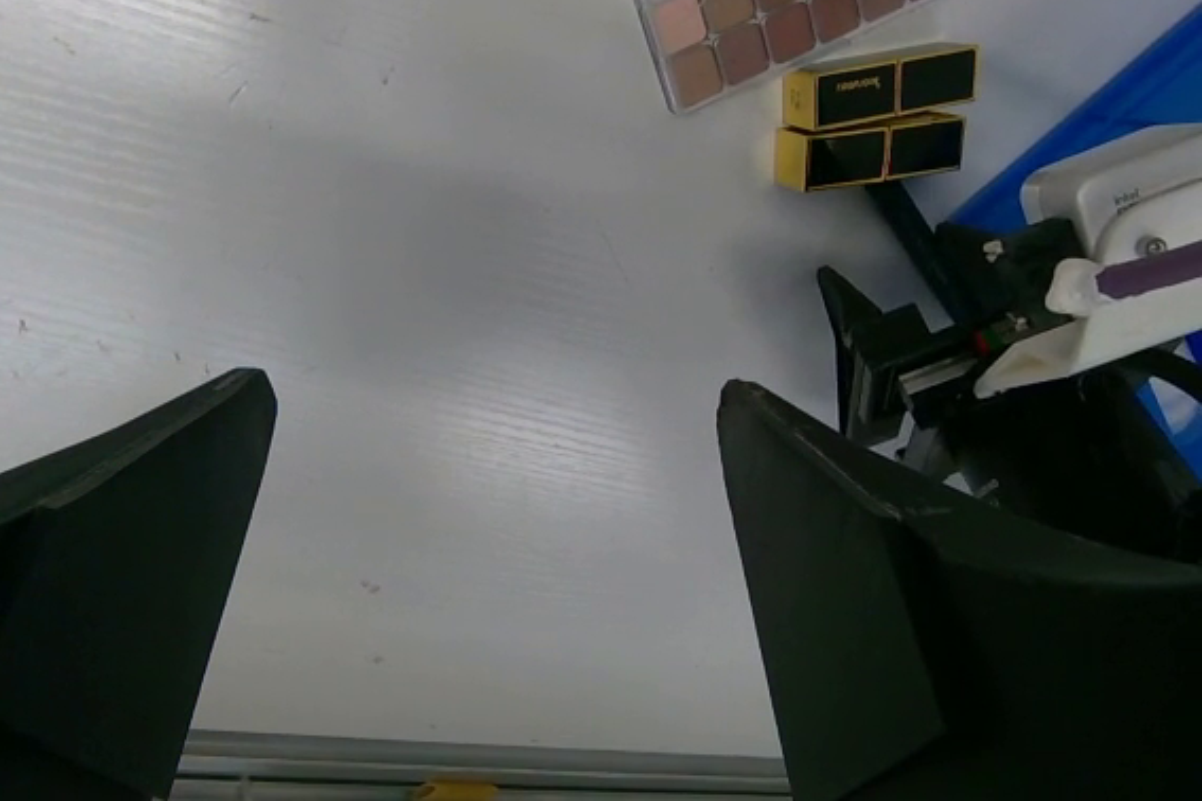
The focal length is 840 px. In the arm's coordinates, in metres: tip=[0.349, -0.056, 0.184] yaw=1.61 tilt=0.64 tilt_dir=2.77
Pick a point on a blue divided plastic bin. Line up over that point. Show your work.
Blue divided plastic bin: pixel (1156, 92)
Where the gripper would land: (377, 213)
Gap right in the image ≈ 0.335 m
Gap up in the image ≈ 0.041 m
Image right, in the arm's axes = (cos(yaw), sin(yaw)) = (cos(1.61), sin(1.61)) = (-0.039, 0.999)
Image up, in the arm's axes = (-sin(yaw), cos(yaw)) = (-0.999, -0.039)
Move = gap right * image right + gap up * image up = 0.335 * (-0.039, 0.999) + 0.041 * (-0.999, -0.039) = (-0.054, 0.333) m
Goal = tip + move = (0.349, -0.056) + (-0.054, 0.333) = (0.295, 0.277) m
Distance to move = sqrt((-0.054)^2 + 0.333^2) = 0.337 m
Lined up already (within 0.02 m)? 0.337 >= 0.02, so no
